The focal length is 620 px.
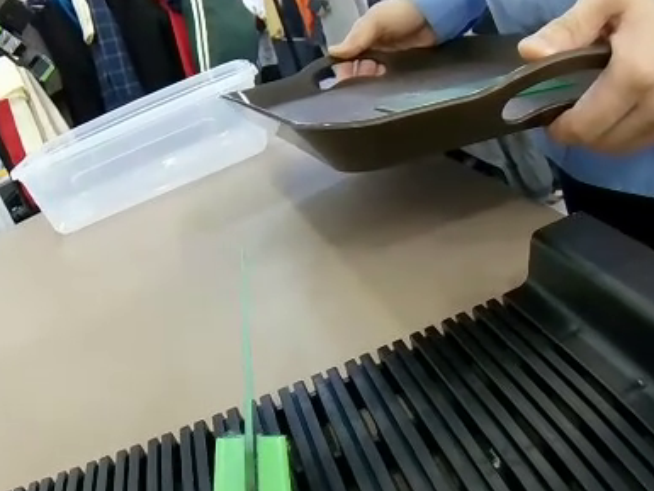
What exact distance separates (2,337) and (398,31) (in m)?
0.481

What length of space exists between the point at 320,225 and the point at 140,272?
16.7 centimetres

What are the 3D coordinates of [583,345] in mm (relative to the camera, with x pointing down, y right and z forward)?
(38, 103, 229)

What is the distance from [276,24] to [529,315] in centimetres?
361.5

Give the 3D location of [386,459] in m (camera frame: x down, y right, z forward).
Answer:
(0.077, 0.023, 0.214)

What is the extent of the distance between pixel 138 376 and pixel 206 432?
118mm

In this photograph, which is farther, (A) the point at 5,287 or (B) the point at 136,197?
(B) the point at 136,197

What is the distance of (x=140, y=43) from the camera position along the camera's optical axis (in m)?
1.746

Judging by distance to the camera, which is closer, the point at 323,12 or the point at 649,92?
the point at 649,92

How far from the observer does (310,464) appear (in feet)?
0.707

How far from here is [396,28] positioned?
59.6 cm

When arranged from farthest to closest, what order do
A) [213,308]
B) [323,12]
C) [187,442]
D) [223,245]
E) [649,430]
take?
[323,12] → [223,245] → [213,308] → [187,442] → [649,430]

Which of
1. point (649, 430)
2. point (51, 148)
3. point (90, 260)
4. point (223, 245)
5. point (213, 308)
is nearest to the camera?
point (649, 430)

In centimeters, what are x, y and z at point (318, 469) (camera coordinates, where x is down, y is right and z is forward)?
(8.1, -0.2, 21.2)

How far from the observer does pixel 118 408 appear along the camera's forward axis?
329mm

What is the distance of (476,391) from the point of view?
0.744 feet

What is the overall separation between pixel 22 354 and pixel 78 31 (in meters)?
1.605

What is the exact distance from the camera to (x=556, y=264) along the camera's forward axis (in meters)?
0.251

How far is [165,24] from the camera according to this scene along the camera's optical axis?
5.728 ft

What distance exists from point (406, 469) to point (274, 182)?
1.503 feet

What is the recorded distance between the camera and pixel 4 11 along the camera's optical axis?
687 millimetres

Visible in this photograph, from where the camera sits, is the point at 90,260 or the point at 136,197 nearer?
the point at 90,260

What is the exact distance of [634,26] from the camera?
0.261 meters
